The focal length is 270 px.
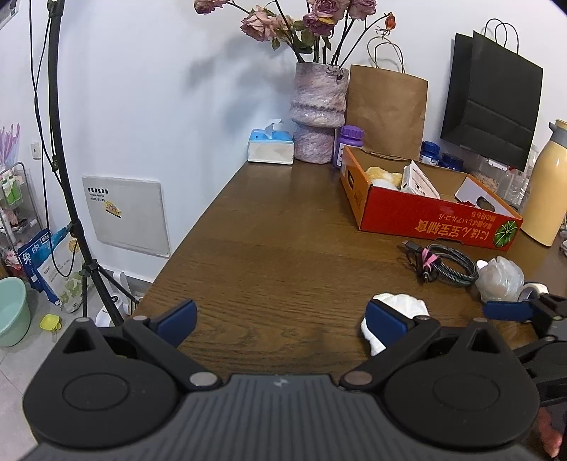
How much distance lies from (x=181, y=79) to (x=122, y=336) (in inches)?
31.36

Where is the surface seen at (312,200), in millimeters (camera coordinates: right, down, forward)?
(52, -62, 447)

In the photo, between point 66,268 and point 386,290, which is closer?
point 386,290

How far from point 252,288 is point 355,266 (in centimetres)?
12.6

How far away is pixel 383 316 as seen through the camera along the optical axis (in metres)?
0.118

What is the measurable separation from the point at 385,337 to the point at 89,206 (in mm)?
1236

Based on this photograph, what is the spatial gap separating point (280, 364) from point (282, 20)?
0.649 metres

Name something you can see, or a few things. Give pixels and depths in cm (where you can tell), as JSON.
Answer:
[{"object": "tissue box", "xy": [270, 149], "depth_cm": 57.2}, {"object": "crumpled white tissue", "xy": [402, 304]}, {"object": "yellow flask", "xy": [548, 184]}, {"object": "vase", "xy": [319, 113], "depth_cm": 54.3}, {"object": "red box", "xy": [432, 212], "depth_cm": 34.3}]

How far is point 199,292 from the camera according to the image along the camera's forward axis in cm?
25.0

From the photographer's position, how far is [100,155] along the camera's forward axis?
808 millimetres

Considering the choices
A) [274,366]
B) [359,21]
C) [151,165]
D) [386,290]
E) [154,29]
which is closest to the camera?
[274,366]

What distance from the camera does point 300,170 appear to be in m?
0.571

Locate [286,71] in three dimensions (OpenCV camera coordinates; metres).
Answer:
(0.011, -0.443, 0.613)

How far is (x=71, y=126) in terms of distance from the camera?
0.747 m

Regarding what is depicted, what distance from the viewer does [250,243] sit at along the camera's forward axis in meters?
0.327

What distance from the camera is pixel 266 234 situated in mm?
346

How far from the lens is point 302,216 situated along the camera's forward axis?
398 millimetres
